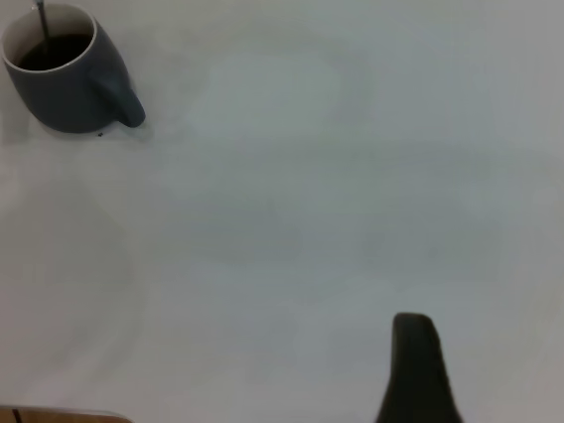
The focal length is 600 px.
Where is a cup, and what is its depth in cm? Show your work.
Pixel: (65, 85)
Edge pixels: (21, 98), (117, 50)
Apparent size = sqrt((117 - 21)**2 + (98 - 50)**2) = 107 px
Physical size ~ 9.5 cm
Depth = focal length * physical size / apparent size = 600 * 9.5 / 107 = 53.3 cm
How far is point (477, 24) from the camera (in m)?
0.643
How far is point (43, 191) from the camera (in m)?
0.547
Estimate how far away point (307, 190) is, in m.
0.545
